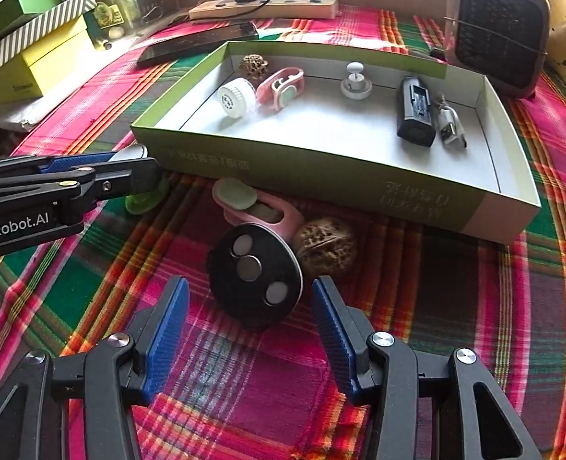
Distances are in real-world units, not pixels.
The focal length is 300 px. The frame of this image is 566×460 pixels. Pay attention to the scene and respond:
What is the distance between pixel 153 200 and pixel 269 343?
11.1 centimetres

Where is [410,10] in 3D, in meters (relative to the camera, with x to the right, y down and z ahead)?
(0.259, -0.402, 0.407)

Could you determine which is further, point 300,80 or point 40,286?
point 300,80

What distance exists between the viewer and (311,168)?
0.142m

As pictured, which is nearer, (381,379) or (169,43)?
(381,379)

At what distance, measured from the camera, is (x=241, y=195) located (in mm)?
142

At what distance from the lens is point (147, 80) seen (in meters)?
0.281

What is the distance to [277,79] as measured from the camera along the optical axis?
0.220 meters

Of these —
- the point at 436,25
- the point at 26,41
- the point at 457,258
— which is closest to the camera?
the point at 457,258

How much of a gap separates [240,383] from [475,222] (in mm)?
137

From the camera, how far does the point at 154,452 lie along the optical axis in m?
0.093

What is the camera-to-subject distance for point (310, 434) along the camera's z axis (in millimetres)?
99

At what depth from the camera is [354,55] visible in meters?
0.214

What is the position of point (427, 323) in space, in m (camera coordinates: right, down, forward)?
(0.068, 0.044, 0.122)

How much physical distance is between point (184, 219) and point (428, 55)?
1.081 feet

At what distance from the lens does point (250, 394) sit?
11.0 centimetres

